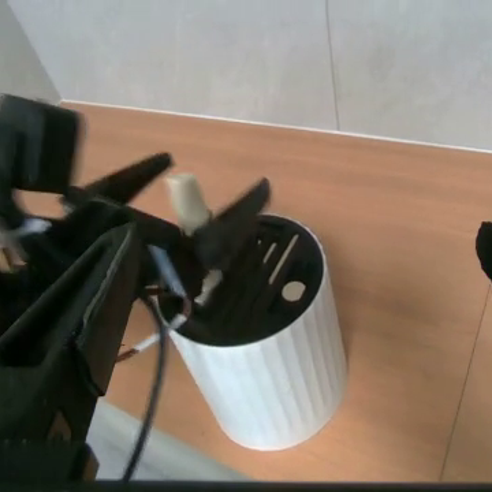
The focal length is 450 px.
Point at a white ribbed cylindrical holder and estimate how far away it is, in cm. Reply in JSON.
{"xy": [271, 381], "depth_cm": 36.7}
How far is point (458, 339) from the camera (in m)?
0.520
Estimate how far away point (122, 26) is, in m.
0.907
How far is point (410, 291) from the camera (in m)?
0.579
